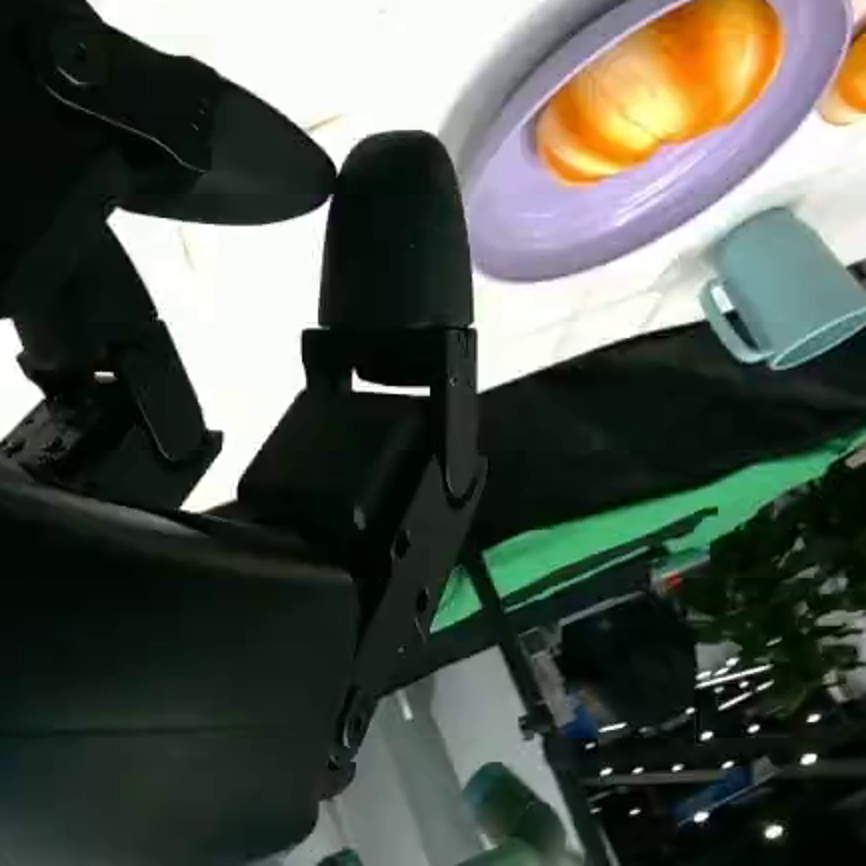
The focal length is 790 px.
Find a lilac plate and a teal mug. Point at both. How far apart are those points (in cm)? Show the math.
Lilac plate: at (541, 227), depth ≈ 42.1 cm
Teal mug: at (799, 301), depth ≈ 52.4 cm
Gap in the image plane ≈ 19.8 cm
Depth gap = 52.4 − 42.1 = 10.3 cm
Total distance = √(gap in the image plane² + depth gap²) = √(19.8² + 10.3²) = 22.3 cm
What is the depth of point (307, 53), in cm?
27.0
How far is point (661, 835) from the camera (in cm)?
564.4
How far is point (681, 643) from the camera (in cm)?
279.9
